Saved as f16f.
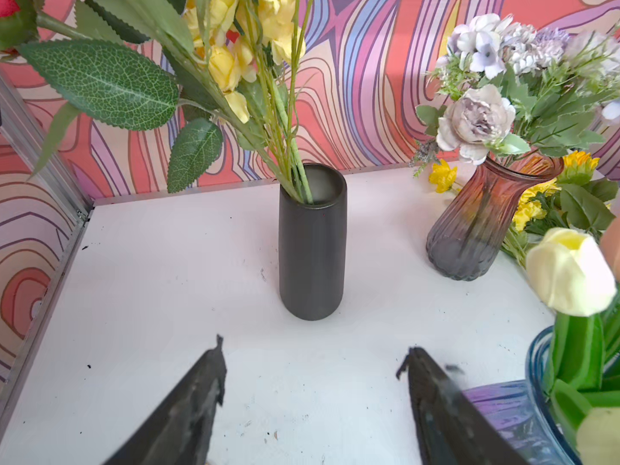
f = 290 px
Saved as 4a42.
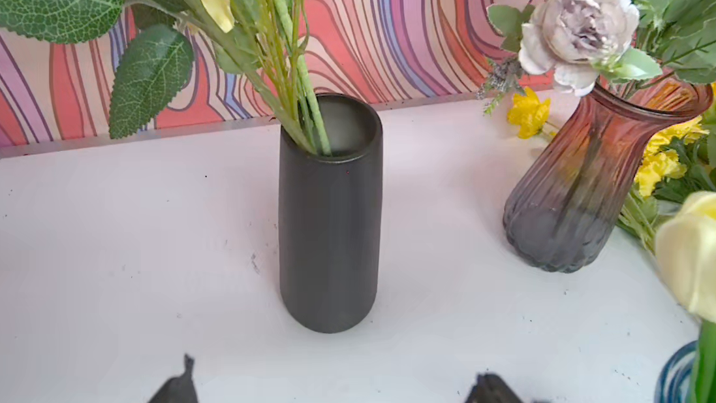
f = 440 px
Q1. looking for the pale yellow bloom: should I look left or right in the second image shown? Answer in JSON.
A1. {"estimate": "right"}

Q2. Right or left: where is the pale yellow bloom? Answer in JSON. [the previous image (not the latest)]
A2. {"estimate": "right"}

